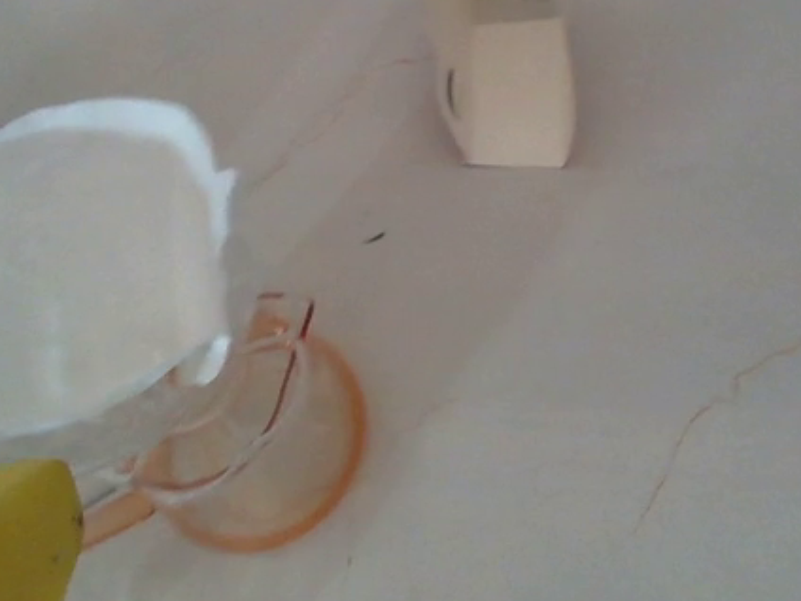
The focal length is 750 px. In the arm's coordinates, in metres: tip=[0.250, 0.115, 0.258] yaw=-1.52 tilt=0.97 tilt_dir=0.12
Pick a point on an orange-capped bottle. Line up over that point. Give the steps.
Orange-capped bottle: at (495, 12)
Spot straight below the gripper: (502, 599)
Error right in the image ≈ 0.008 m
Error up in the image ≈ 0.305 m
Image right, in the arm's axes = (cos(yaw), sin(yaw)) = (cos(-1.52), sin(-1.52)) = (0.051, -0.999)
Image up, in the arm's axes = (-sin(yaw), cos(yaw)) = (0.999, 0.051)
Move = error right · image right + error up · image up = 0.008 · (0.051, -0.999) + 0.305 · (0.999, 0.051) = (0.305, 0.008) m
Goal = tip + move = (0.250, 0.115) + (0.305, 0.008) = (0.555, 0.123) m
Distance to move = √(0.305² + 0.008²) = 0.305 m
Lined up to begin with (within 0.02 m)? 0.305 ≥ 0.02, so no
